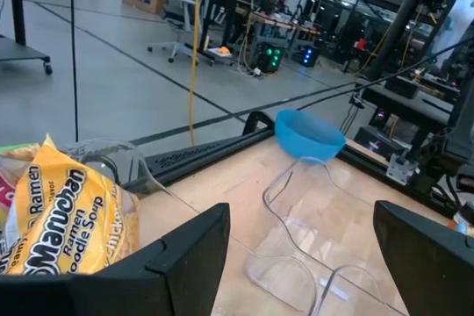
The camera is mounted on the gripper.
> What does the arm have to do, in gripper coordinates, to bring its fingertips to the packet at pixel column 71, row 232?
0.154 metres left, then 0.060 metres down, then 0.074 metres forward
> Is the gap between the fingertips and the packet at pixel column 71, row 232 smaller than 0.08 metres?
No
